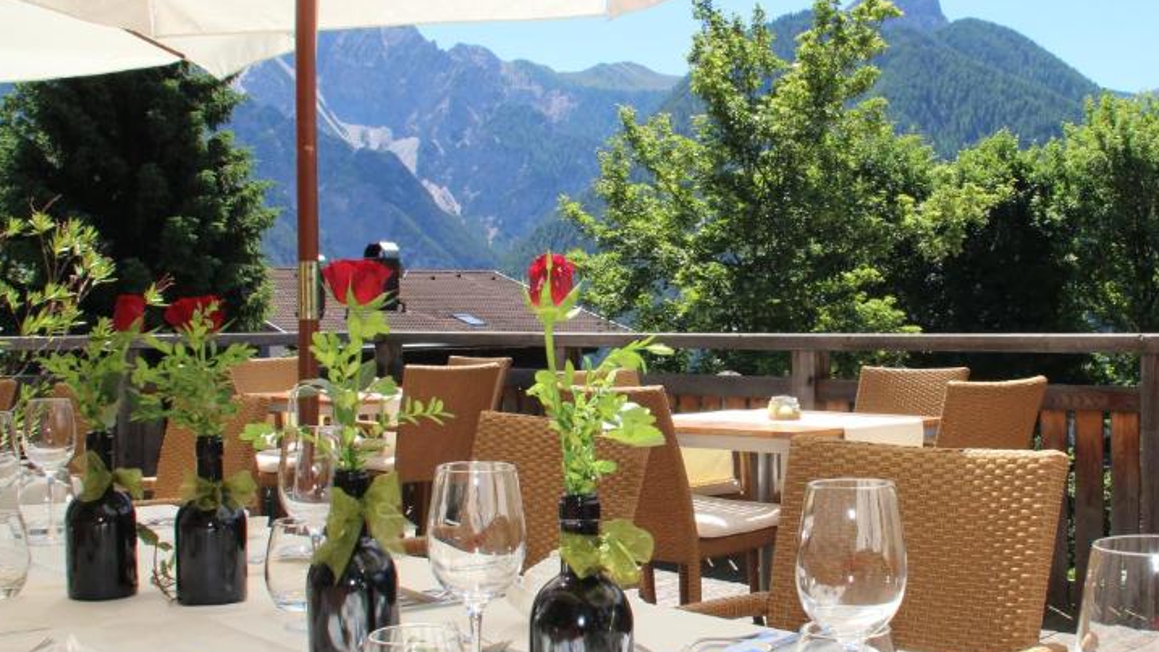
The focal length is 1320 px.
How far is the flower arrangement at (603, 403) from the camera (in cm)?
116.8
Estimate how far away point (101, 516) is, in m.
1.765
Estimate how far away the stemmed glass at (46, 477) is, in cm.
210.2
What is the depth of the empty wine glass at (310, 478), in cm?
157.3
